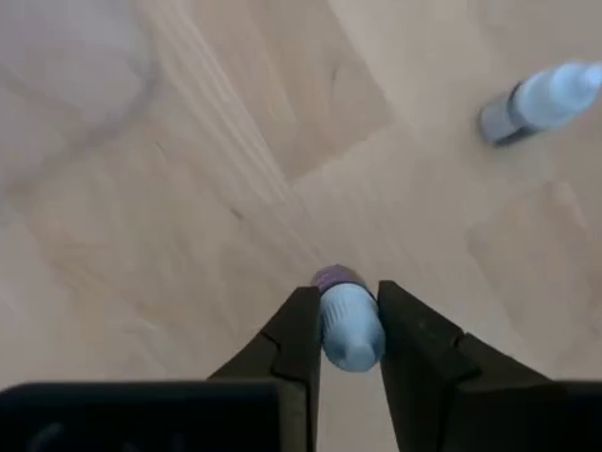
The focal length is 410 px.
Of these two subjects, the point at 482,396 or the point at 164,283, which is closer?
the point at 482,396

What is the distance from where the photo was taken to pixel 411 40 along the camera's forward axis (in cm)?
15.6

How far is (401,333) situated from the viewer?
78 millimetres

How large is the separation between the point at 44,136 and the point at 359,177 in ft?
0.396

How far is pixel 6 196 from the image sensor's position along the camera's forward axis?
0.154 metres

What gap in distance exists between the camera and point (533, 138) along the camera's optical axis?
0.155 m

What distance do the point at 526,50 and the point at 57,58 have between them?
18.1 centimetres

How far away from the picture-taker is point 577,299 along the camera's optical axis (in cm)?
15.4

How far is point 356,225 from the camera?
15.5 centimetres

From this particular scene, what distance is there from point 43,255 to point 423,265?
0.144 meters

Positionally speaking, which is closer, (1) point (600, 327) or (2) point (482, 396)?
(2) point (482, 396)

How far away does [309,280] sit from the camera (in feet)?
0.506

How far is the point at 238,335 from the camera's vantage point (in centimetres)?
15.4

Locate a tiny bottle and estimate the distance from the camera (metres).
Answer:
(346,329), 0.088 metres

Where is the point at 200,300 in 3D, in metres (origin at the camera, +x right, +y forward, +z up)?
(-0.038, 0.154, -0.028)

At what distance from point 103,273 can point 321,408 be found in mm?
97

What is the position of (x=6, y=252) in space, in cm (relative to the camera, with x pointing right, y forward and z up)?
(-11.1, 15.4, -1.0)
